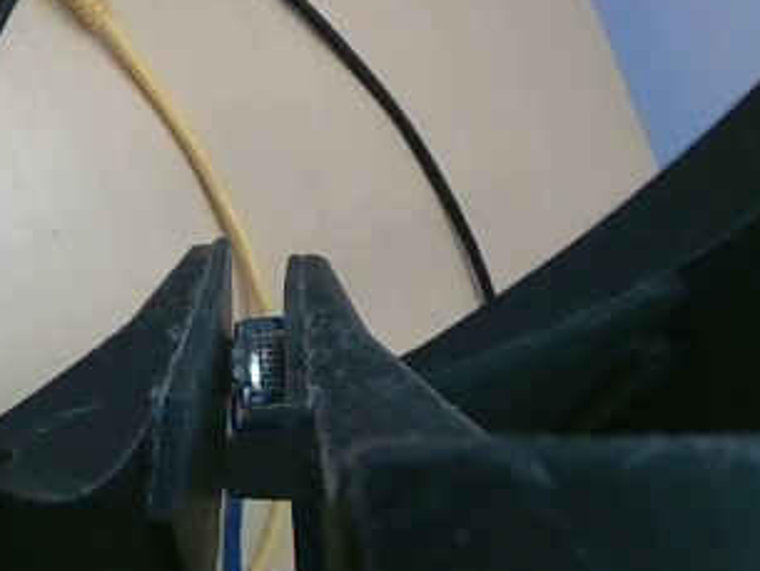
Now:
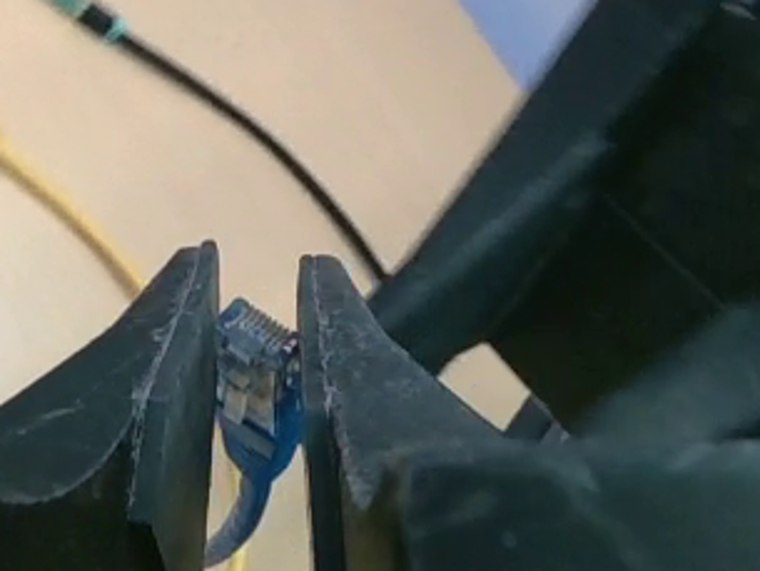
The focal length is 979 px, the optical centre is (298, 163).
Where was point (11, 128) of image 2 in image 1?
[159, 58]
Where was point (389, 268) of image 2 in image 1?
[492, 286]
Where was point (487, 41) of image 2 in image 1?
[622, 68]
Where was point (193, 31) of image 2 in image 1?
out of view
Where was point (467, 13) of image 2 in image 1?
[609, 35]
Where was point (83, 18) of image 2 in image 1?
out of view
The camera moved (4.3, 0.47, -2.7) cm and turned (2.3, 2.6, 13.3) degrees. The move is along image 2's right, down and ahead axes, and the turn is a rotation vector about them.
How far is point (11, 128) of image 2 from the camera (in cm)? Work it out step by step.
Same point in image 1: (159, 58)
Lens distortion: small
With the camera's turn undone = (159, 58) rotated by (-2.3, -2.6, -13.3) degrees = (98, 137)
Parallax in x = 98 − 11 = 87 px
Pixels from centre = 98 − 298 = -200 px
Depth = (focal length × move right − pixels from centre × move ahead) ÷ parallax = (979 × 4.3 − (-200) × (-2.7)) ÷ 87 = (4209.7 − 540) ÷ 87 = 3669.7 ÷ 87 = 42.2 cm
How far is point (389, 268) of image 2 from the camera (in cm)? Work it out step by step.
Same point in image 1: (492, 286)
Lens distortion: small
With the camera's turn undone = (492, 286) rotated by (-2.3, -2.6, -13.3) degrees = (475, 282)
Parallax in x = 475 − 389 = 86 px
Pixels from centre = 475 − 298 = 177 px
Depth = (focal length × move right − pixels from centre × move ahead) ÷ parallax = (979 × 4.3 − 177 × (-2.7)) ÷ 86 = (4209.7 − (-477.9)) ÷ 86 = 4687.6 ÷ 86 = 54.5 cm
